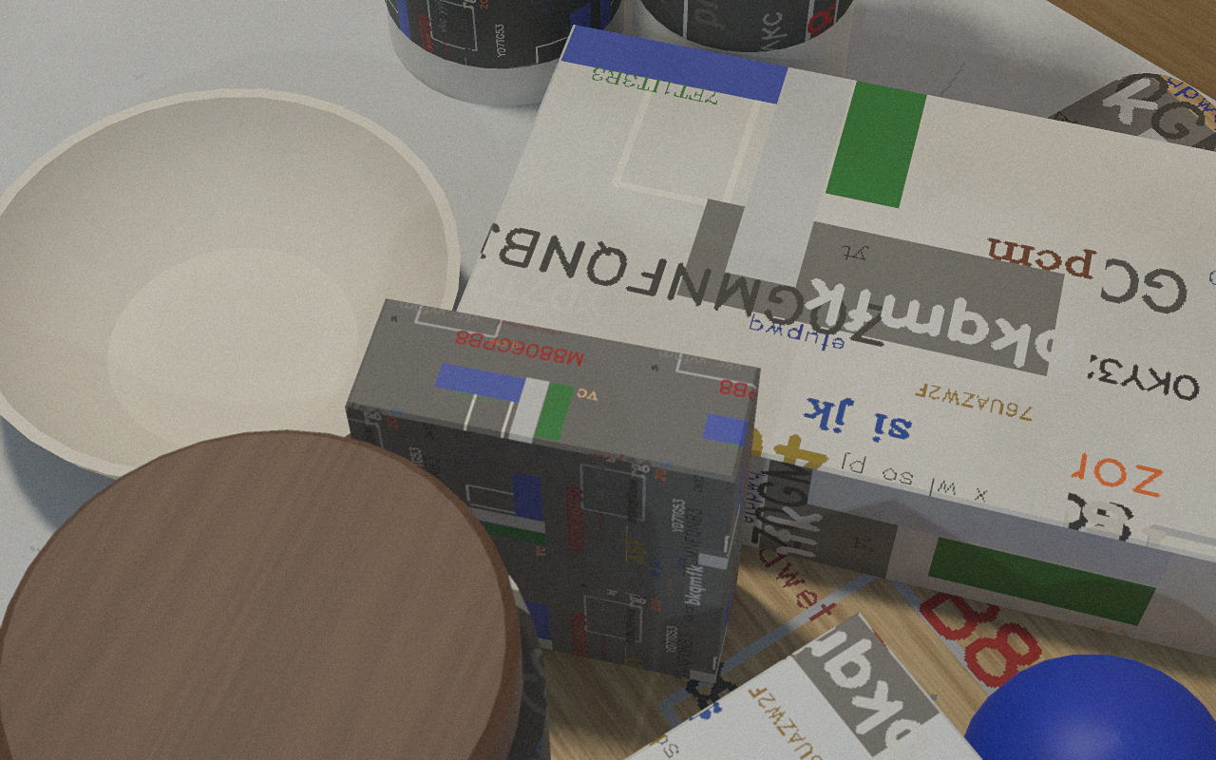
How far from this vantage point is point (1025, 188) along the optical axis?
450 millimetres

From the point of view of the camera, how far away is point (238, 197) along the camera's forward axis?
1.600 ft

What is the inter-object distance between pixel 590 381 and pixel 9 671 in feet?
0.43

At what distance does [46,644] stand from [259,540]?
34mm

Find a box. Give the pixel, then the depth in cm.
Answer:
(579,472), 35.8 cm

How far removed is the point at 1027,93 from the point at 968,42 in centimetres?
2.5

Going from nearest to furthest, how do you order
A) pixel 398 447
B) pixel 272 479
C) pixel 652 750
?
1. pixel 272 479
2. pixel 652 750
3. pixel 398 447

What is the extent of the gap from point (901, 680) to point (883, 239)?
0.14 m

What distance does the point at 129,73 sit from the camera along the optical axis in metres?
0.53

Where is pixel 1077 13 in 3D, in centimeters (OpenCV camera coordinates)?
(24.2, -18.9, 95.7)

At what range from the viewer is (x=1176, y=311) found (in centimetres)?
42.9

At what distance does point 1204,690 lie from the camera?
0.42m

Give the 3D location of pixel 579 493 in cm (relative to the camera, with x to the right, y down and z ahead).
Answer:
(-0.6, 2.2, 36.4)

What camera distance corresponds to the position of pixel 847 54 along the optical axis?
533 millimetres

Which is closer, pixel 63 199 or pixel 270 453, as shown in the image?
pixel 270 453

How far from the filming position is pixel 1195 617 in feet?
1.35

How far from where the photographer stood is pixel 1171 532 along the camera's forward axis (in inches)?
15.55

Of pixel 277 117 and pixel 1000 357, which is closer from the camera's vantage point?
pixel 1000 357
